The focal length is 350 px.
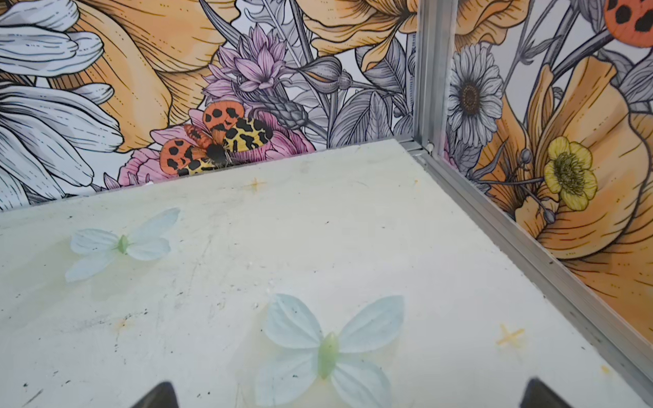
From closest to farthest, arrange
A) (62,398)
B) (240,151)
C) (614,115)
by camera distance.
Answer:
(62,398) < (614,115) < (240,151)

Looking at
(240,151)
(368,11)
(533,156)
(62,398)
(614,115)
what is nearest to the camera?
(62,398)

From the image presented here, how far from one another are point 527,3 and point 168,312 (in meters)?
0.41

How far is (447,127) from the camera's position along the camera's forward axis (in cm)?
50.2

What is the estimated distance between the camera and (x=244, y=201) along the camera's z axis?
39.3 centimetres

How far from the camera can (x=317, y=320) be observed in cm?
25.5

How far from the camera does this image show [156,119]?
453 mm

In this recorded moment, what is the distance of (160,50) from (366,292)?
357 millimetres

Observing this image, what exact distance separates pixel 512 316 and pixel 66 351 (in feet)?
1.05

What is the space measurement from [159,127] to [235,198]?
0.502 feet

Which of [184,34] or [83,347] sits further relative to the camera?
[184,34]

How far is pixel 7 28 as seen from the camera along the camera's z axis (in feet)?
1.24

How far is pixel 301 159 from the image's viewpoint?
18.21 inches

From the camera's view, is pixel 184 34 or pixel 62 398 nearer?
pixel 62 398

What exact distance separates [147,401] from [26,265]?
34.8cm

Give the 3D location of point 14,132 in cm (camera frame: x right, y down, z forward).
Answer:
(-36.2, -7.9, 42.7)

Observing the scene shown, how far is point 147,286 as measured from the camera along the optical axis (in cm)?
30.2

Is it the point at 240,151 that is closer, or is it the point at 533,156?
the point at 533,156

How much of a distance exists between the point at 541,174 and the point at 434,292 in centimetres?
18.3

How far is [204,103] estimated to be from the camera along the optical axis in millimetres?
456

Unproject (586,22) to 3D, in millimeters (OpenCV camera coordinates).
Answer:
(210, -137, 263)

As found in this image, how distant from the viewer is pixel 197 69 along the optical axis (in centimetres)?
43.5

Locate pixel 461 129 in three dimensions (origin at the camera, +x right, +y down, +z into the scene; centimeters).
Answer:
(18.9, -9.6, 46.7)
